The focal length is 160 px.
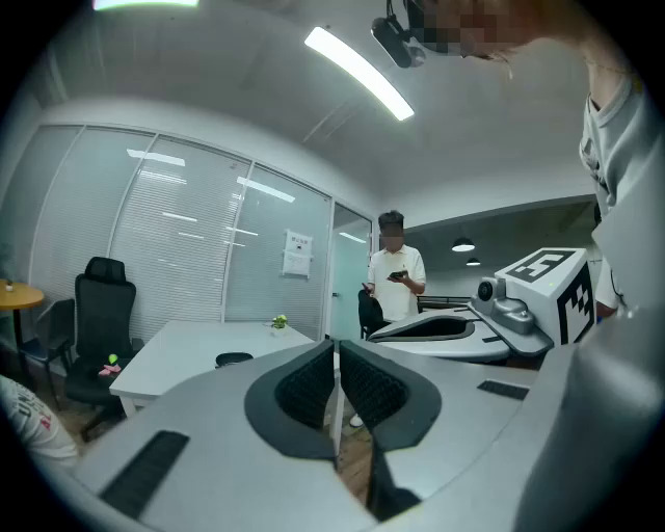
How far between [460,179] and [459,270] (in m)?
1.699

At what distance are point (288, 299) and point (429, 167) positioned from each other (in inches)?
116.55

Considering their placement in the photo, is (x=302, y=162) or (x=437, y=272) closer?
(x=302, y=162)

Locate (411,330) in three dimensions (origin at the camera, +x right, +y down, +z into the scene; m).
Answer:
(0.071, 0.059, 0.127)

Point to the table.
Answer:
[188,354]

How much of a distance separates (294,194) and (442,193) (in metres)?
2.189

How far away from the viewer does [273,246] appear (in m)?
1.510

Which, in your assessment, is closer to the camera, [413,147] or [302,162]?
[302,162]

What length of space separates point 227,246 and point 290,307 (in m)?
0.850

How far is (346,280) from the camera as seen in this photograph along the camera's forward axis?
85.99 inches

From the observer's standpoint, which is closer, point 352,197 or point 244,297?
point 244,297

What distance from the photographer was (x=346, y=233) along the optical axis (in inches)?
88.65

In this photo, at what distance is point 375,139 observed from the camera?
2.222m

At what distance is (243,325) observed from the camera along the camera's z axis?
1151 millimetres

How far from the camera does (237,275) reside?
1272 millimetres

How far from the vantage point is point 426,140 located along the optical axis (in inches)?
80.53

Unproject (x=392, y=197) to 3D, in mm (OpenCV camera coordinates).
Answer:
(1100, -1249, 2673)

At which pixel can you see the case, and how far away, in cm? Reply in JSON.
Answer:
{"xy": [234, 358], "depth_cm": 56.9}

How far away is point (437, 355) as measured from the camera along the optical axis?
81 mm
